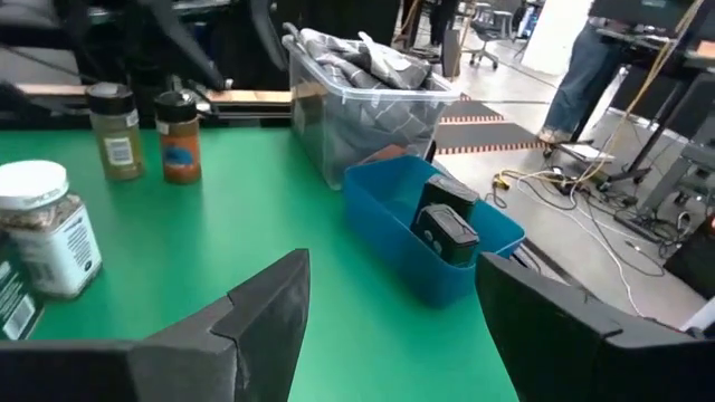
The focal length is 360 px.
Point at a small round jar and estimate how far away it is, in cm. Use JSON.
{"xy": [46, 223], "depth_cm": 25.5}
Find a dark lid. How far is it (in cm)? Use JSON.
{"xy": [174, 105], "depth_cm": 40.1}
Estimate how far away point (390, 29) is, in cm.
203.1
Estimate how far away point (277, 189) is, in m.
0.483
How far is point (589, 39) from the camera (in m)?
2.539
